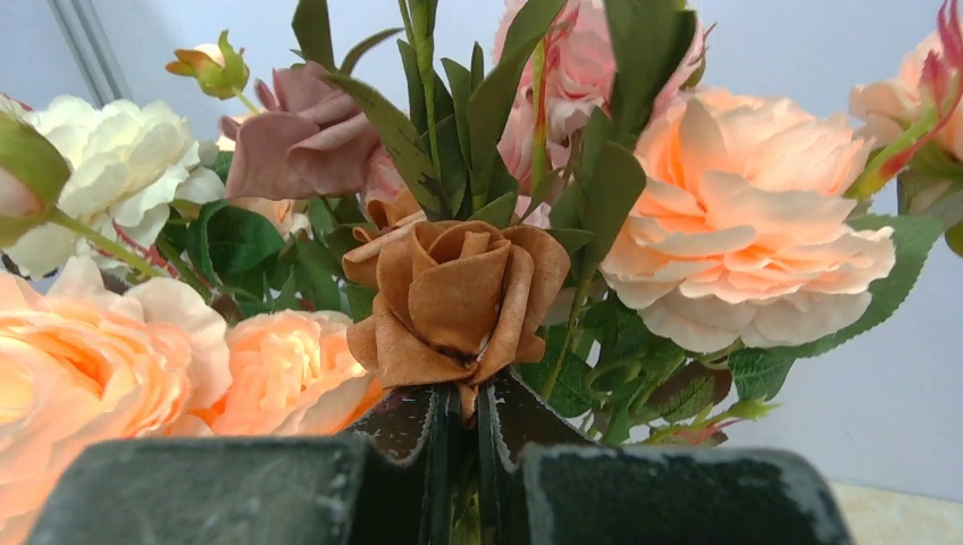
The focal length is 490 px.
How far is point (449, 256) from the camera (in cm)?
10.6
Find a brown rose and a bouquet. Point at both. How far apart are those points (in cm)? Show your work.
Brown rose: pixel (466, 277), depth ≈ 9.8 cm
Bouquet: pixel (589, 224), depth ≈ 12.9 cm
Difference in the image plane ≈ 3.4 cm
Depth difference = 12.9 − 9.8 = 3.1 cm
Straight-line distance = √(difference in the image plane² + depth difference²) = √(3.4² + 3.1²) = 4.6 cm
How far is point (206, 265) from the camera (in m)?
0.20
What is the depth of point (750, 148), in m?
0.12
